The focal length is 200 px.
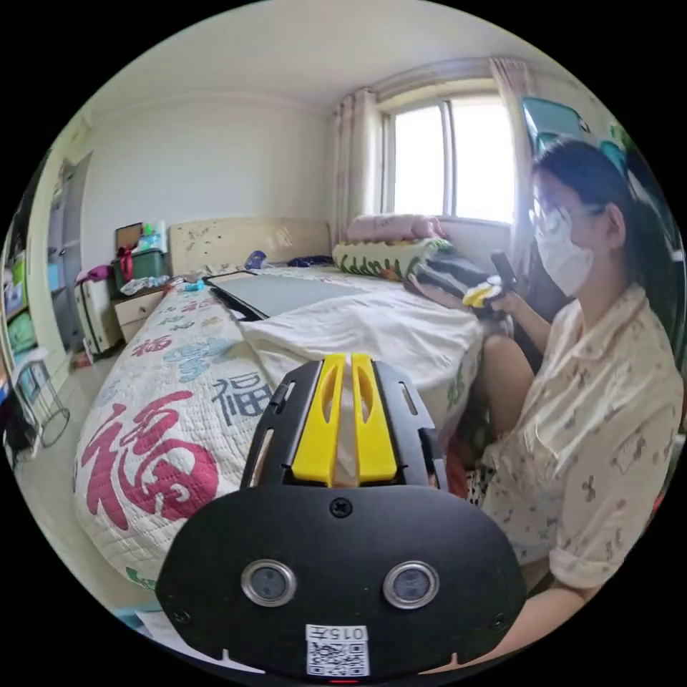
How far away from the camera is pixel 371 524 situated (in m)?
0.04

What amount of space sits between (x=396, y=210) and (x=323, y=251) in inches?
52.14

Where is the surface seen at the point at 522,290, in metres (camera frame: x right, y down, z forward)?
(1.400, -0.471, 1.189)

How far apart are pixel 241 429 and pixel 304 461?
228 mm

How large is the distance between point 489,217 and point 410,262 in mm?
1216

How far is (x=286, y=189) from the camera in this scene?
2.35m

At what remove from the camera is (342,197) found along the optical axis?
233.2 centimetres

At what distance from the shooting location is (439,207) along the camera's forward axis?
184.4 centimetres

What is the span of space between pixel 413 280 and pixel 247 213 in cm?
249.0

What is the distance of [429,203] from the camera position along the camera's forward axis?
1.92 meters

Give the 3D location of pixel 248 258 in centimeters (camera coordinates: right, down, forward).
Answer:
(-127.9, -120.7, 232.1)

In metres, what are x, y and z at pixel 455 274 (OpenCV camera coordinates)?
(0.539, -0.372, 0.863)

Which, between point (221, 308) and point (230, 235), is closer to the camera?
point (221, 308)

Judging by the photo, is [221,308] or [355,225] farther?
[355,225]

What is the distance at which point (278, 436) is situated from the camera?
0.07 metres

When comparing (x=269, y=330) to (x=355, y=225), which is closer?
(x=269, y=330)

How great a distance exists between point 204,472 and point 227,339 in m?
0.38

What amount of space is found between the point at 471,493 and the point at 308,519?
2.400 feet

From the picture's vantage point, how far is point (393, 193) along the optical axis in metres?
2.19

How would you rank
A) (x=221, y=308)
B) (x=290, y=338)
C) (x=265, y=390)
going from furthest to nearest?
(x=221, y=308) > (x=290, y=338) > (x=265, y=390)

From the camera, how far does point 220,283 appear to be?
1.40m

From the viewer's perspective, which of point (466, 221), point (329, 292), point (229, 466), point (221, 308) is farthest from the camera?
point (466, 221)

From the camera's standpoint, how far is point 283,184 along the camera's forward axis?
2290 millimetres
